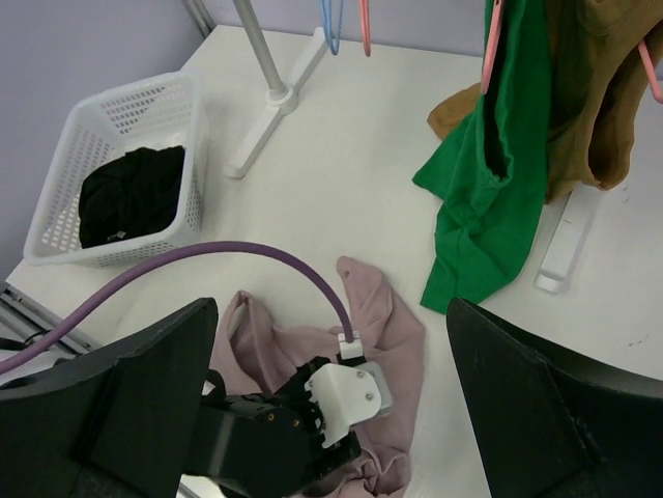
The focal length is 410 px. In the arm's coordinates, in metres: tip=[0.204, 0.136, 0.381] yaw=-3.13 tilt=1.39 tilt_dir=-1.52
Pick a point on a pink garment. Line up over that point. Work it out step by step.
Pink garment: at (259, 358)
Going straight down, the gripper lands at: (413, 425)
Offset right in the picture ~ -0.182 m
Offset up in the picture ~ 0.082 m
Picture right, in the arm's axes = (cos(yaw), sin(yaw)) = (cos(-3.13), sin(-3.13)) = (-1.000, -0.012)
Picture up, in the arm's axes = (-sin(yaw), cos(yaw)) = (0.012, -1.000)
Move = offset right * picture right + offset up * picture up = -0.182 * (-1.000, -0.012) + 0.082 * (0.012, -1.000) = (0.183, -0.080) m
New position = tip + move = (0.204, 0.136) + (0.183, -0.080) = (0.387, 0.056) m
Length of the move = sqrt(0.183**2 + (-0.080)**2) = 0.200 m
Lined up before moving (within 0.02 m)? 0.200 >= 0.02, so no
